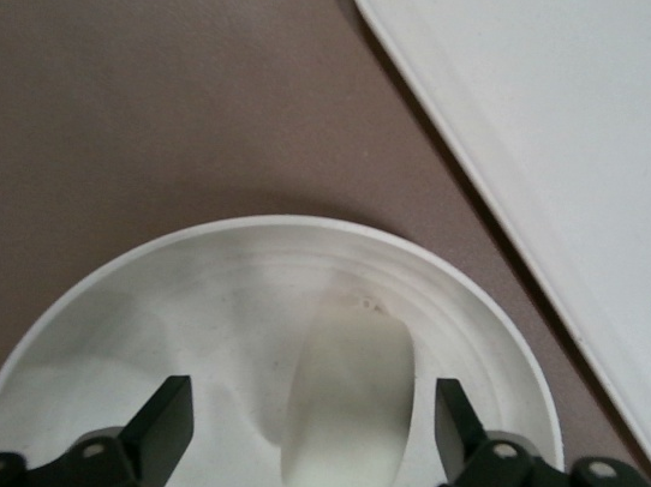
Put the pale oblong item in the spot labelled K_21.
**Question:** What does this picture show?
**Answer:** A gripper's two black jaws reach over a round white dish holding a pale oblong item, on a brown surface beside a white straight-edged object.

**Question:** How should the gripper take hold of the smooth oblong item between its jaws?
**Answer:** Gently, by its long sides

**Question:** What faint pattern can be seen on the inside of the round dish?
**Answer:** It has faint curved rings that follow the rim.

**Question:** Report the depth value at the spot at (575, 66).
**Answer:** 15.9 centimeters

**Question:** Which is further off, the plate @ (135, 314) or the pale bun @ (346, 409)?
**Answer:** the plate

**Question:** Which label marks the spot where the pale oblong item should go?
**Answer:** It should go in the spot labelled K_21.

